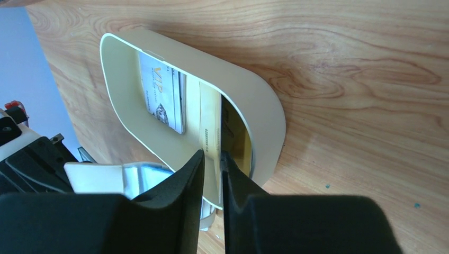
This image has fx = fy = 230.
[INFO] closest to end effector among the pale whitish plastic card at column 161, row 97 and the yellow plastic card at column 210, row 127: the yellow plastic card
